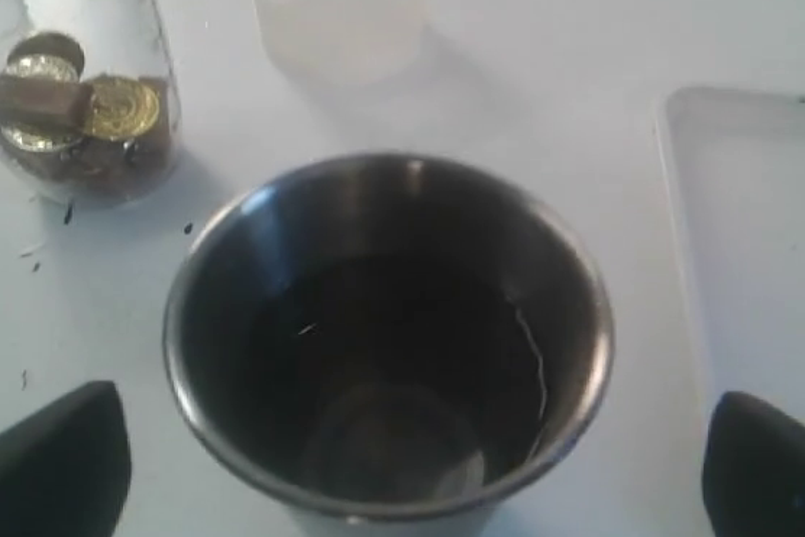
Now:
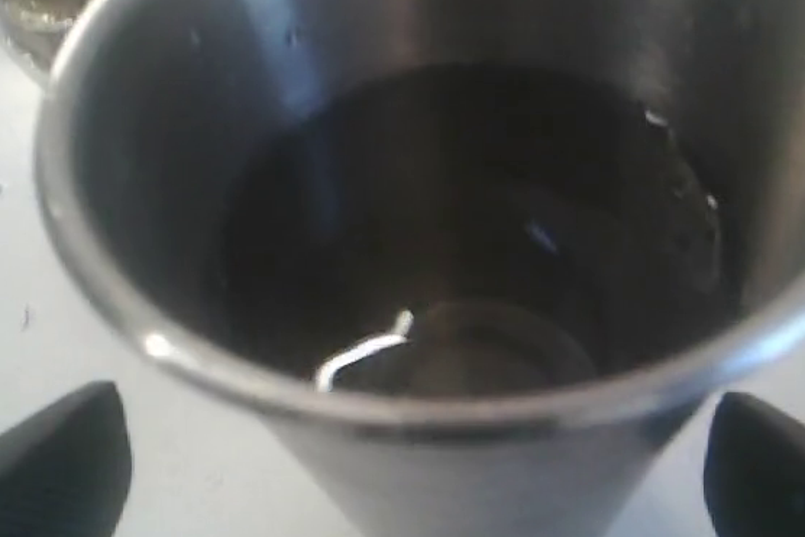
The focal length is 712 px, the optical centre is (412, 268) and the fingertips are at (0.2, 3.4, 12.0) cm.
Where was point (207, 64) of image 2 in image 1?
[237, 276]
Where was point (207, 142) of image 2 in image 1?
[233, 310]
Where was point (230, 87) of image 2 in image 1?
[247, 284]
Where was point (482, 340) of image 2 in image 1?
[399, 410]
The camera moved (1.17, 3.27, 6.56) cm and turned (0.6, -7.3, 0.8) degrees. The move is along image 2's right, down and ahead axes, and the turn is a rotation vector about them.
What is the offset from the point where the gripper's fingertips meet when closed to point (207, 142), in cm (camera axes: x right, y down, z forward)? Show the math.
In image 1: (233, 310)
Lens distortion: small
Without the rotation = (233, 310) rotated by (-0.6, 7.3, -0.8) degrees = (327, 318)
Parallax in y = 318 - 142 = 176 px
Pixels from centre = 318 - 268 = 50 px
Depth = (focal length × move down - pixels from centre × move ahead) / parallax = (712 × 3.27 - 50 × 6.56) / 176 = (2328.24 - 328) / 176 = 2000.24 / 176 = 11.4 cm
Right of the camera = (x - centre x) × depth / focal length = (207 - 412) × 11.4 / 712 = -3.3 cm
Down from the camera = (y - centre y) × depth / focal length = (142 - 268) × 11.4 / 712 = -2.0 cm
Offset = (right, down, depth) - fingertips = (-3.3, -2.0, 11.4) - (0.2, 3.4, 12.0) = (-3.5, -5.4, -0.6) cm
Between the fingers? no
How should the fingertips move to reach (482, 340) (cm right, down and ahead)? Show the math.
In image 1: (399, 410)
Lens distortion: small
Without the rotation = (399, 410) rotated by (-0.6, 7.3, -0.8) degrees = (492, 418)
Parallax in y = 418 - 340 = 78 px
Pixels from centre = 418 - 268 = 150 px
Depth = (focal length × move down - pixels from centre × move ahead) / parallax = (712 × 3.27 - 150 × 6.56) / 78 = (2328.24 - 984) / 78 = 1344.24 / 78 = 17.2 cm
Right of the camera = (x - centre x) × depth / focal length = (482 - 412) × 17.2 / 712 = 1.7 cm
Down from the camera = (y - centre y) × depth / focal length = (340 - 268) × 17.2 / 712 = 1.7 cm
Offset = (right, down, depth) - fingertips = (1.7, 1.7, 17.2) - (0.2, 3.4, 12.0) = (1.5, -1.7, 5.2) cm
Between the fingers? no
